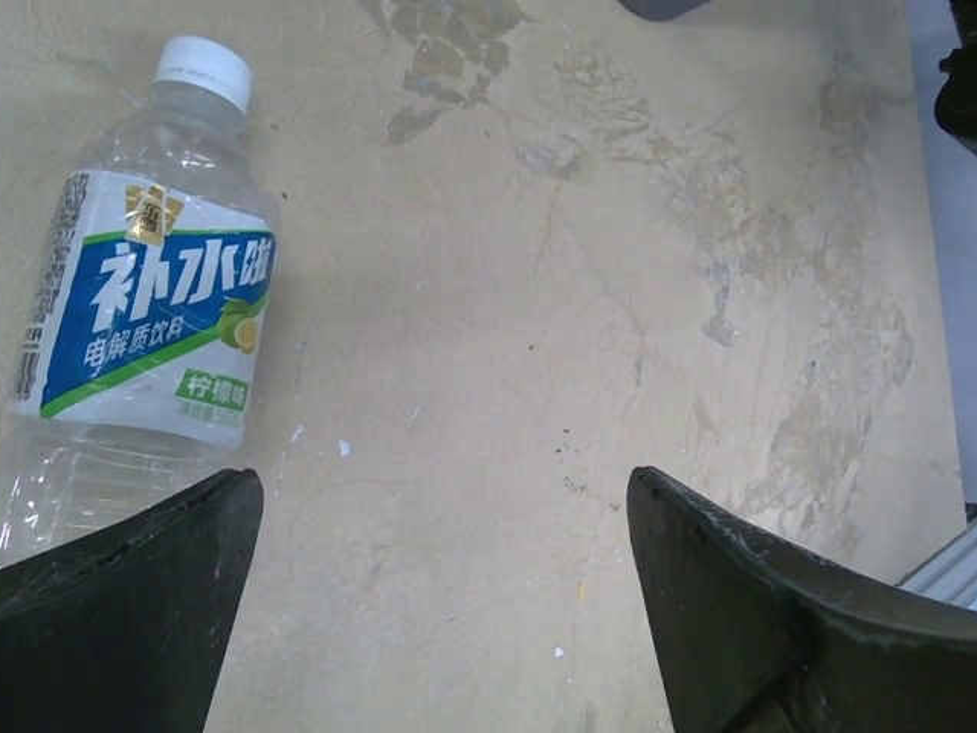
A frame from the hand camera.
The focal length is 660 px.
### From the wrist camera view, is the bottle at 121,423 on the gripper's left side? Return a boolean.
true

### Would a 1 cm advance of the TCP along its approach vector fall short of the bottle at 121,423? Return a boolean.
true

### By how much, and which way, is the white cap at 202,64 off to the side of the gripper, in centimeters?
left by 8.2

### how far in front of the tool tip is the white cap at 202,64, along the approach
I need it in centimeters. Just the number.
13.7

